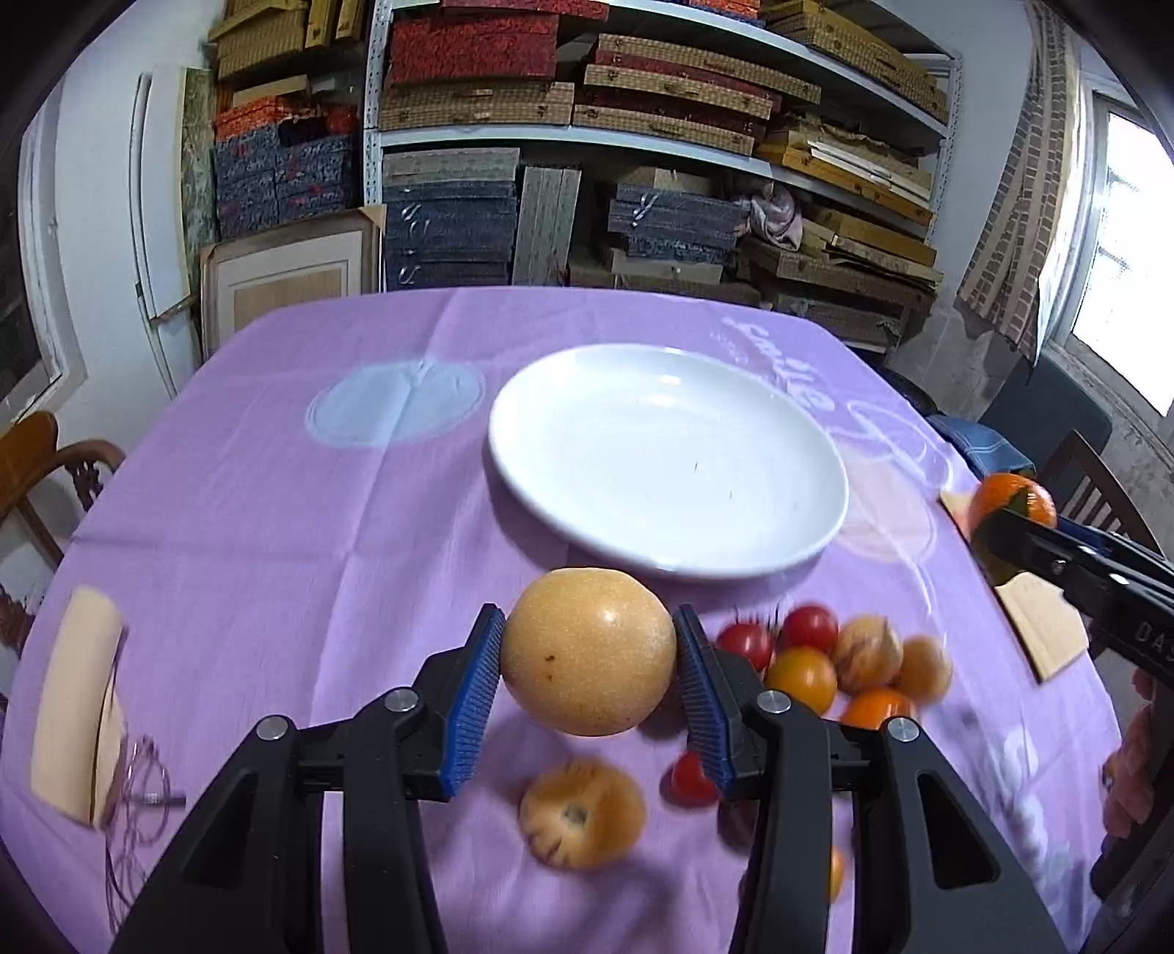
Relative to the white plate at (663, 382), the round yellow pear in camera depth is closer.
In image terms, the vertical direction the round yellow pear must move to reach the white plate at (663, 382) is up.
